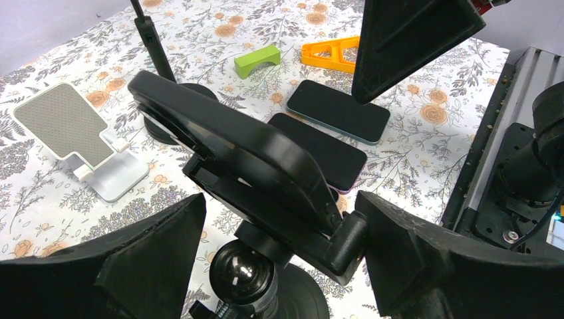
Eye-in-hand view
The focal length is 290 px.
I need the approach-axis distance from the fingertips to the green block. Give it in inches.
14.1
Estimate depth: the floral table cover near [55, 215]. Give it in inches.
13.7
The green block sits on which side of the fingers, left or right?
left
